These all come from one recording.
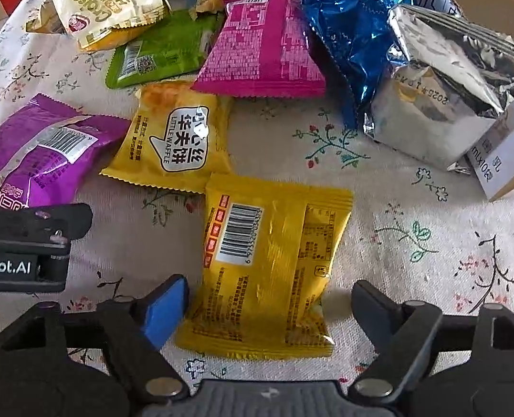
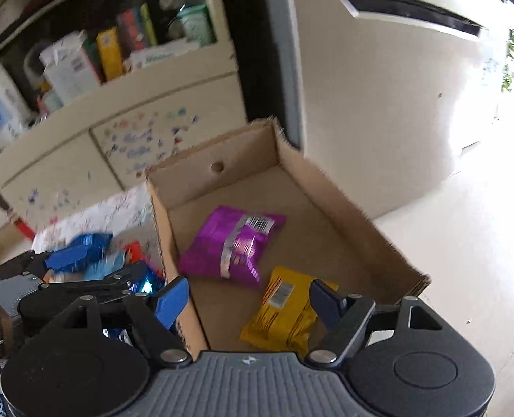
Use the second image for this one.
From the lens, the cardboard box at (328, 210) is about 29.3 cm away.
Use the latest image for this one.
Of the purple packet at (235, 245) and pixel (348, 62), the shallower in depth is the purple packet at (235, 245).
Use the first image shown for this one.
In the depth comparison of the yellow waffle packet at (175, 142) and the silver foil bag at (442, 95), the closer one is the silver foil bag.
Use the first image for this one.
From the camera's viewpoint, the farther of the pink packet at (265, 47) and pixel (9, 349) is the pink packet at (265, 47).
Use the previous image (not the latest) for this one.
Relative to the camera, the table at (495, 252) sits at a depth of 16.0 cm.
